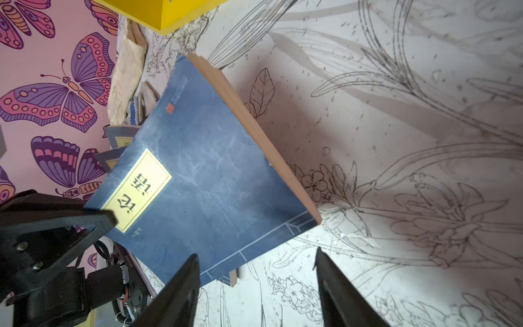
Operator: Give me the side offset to the book at column 202, row 191, measured from the fingertips.
[A] 0.04 m to the right
[B] 0.04 m to the left
Robot: B
Operator: How far must you still advance to be level with the book at column 202, row 191?
[A] 0.03 m
[B] 0.06 m
[C] 0.01 m
[D] 0.02 m
Robot: B
